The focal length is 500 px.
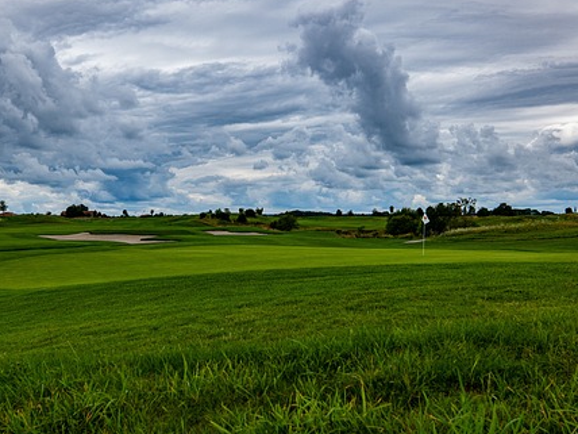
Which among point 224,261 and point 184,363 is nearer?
point 184,363

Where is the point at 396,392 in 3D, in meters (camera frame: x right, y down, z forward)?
(0.71, 1.19, 3.47)

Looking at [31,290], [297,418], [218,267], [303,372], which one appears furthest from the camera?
[218,267]

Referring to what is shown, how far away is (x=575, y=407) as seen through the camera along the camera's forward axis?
116 inches

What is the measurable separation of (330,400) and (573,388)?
152cm

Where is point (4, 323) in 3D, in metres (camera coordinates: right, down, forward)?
(-7.81, 2.94, 13.00)

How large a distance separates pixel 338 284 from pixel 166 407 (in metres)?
11.8

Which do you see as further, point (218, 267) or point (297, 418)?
point (218, 267)

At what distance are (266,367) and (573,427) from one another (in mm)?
2109

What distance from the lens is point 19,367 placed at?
15.5ft

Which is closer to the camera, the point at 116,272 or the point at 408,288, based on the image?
the point at 408,288

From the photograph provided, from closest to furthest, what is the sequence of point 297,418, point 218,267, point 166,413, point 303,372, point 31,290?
point 297,418 → point 166,413 → point 303,372 → point 31,290 → point 218,267

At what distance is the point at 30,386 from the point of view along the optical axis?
386 cm

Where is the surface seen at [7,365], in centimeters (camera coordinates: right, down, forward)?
(-295, 156, 494)

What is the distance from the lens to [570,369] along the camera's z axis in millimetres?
3890

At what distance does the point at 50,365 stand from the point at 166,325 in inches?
198

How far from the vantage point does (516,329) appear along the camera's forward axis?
4939 mm

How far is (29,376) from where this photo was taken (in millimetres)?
4167

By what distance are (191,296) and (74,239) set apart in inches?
1960

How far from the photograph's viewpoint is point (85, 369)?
4413 millimetres

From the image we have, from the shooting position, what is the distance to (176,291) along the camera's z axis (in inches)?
646

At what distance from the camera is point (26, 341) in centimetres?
927

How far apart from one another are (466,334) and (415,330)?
17.9 inches
